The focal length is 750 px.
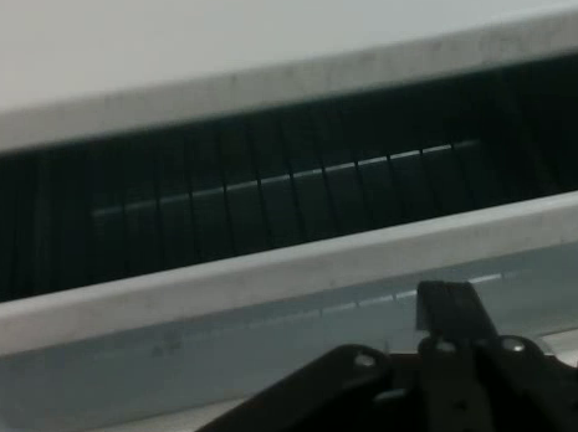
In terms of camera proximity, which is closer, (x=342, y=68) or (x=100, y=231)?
(x=342, y=68)

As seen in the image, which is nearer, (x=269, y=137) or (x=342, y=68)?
(x=342, y=68)

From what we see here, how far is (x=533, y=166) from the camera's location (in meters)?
0.491

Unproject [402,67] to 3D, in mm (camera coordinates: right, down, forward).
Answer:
(36, -47, 237)

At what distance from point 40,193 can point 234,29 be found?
0.315 m

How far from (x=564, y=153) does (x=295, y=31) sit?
0.276m

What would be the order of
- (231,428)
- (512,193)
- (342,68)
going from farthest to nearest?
1. (512,193)
2. (342,68)
3. (231,428)

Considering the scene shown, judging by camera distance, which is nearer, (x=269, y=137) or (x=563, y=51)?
(x=563, y=51)

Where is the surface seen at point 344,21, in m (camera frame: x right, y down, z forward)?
(0.018, -0.062, 0.236)

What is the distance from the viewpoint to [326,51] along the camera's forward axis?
0.758ft

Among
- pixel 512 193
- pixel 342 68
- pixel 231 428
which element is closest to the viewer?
pixel 231 428

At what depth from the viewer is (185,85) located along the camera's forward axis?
23.2cm

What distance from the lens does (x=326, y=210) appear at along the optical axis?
0.503 metres

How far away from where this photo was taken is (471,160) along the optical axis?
1.689 feet

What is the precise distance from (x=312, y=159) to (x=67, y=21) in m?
0.294

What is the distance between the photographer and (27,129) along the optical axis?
236 mm

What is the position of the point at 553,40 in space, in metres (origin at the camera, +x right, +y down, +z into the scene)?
(0.085, -0.056, 0.237)

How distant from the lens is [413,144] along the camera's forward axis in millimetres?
525

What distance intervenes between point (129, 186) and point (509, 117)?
0.873ft

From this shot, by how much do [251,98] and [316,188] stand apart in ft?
0.912

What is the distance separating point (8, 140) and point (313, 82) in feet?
0.315

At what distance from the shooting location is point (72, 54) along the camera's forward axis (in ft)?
0.784

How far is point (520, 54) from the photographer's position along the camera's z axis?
0.784ft
